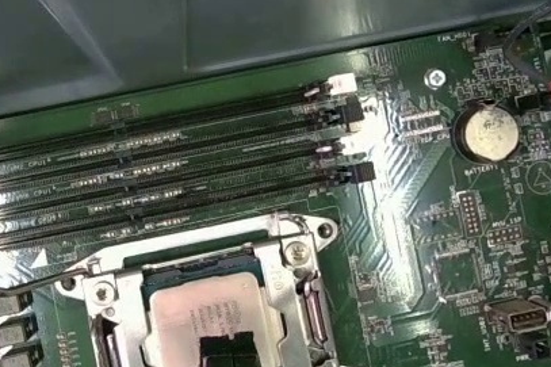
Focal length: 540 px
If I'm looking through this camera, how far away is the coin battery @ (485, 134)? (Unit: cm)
The coin battery @ (485, 134) sits about 19.3 cm away.

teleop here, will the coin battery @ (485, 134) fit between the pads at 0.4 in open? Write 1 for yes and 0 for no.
0

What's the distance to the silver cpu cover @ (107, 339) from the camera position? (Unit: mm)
Its depth is about 189 mm.

